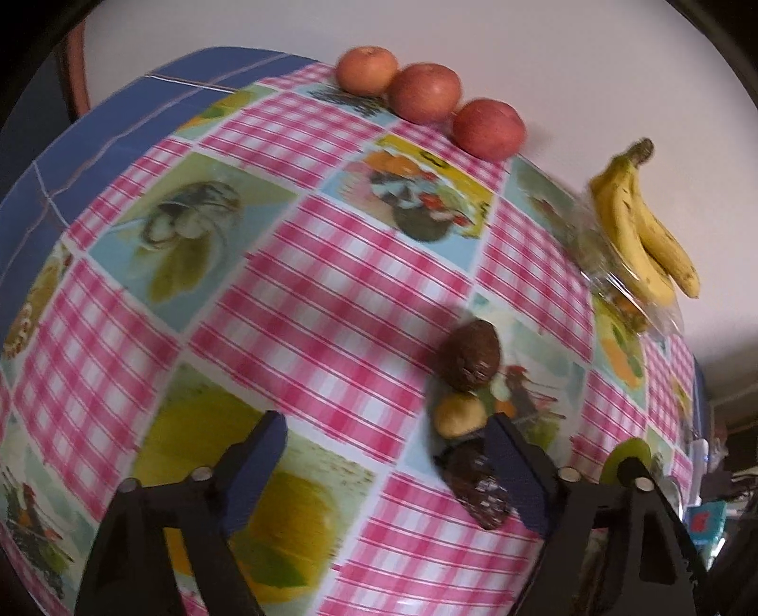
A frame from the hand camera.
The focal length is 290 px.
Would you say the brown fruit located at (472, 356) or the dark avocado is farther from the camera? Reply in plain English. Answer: Looks like the brown fruit.
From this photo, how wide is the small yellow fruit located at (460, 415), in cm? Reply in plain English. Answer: Best guess: 2.8 centimetres.
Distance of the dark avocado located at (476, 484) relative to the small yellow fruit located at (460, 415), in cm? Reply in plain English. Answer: approx 3.5 centimetres
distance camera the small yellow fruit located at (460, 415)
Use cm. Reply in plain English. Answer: Around 13.5 centimetres.
